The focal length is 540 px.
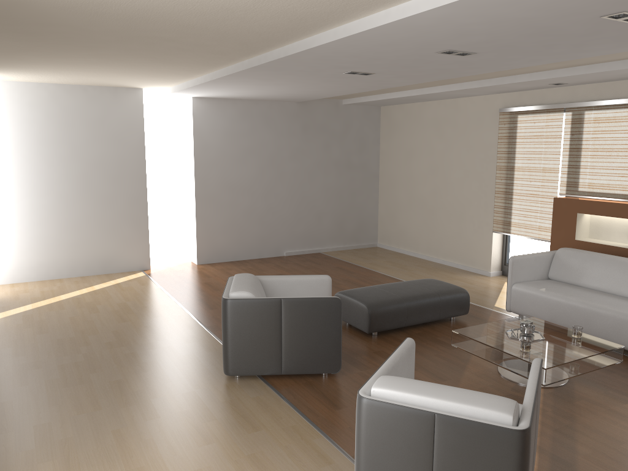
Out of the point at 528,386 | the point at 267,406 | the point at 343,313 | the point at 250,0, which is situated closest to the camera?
the point at 528,386

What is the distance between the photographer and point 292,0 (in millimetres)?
3061

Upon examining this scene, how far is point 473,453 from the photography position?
2.27m

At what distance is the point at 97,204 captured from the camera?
753 centimetres

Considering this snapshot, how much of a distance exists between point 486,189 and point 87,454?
241 inches

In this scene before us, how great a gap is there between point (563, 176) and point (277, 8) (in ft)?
15.2

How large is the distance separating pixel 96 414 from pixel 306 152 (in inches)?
240

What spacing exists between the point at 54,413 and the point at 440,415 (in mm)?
2693

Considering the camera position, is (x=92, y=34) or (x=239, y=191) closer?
(x=92, y=34)

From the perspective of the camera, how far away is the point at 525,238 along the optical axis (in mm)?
7399

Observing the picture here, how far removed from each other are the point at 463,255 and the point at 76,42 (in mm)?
5887

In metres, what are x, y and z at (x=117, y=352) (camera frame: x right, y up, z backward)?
(-1.72, -1.02, -4.77)

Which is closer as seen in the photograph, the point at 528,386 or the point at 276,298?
the point at 528,386

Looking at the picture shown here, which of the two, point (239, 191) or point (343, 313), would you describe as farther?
point (239, 191)

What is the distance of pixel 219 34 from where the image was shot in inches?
157

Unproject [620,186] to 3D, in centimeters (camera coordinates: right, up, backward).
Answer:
(334, 53, -592)

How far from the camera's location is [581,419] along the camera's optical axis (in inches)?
142

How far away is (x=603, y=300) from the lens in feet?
16.6

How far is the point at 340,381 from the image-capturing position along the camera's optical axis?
13.8ft

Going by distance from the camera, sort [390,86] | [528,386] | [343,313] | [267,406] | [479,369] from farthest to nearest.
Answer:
[390,86] > [343,313] > [479,369] > [267,406] > [528,386]

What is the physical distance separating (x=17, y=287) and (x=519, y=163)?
665cm

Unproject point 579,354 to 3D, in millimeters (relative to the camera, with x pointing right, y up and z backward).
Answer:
(1934, -865, -3965)

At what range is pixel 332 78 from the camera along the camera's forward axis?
5776 mm
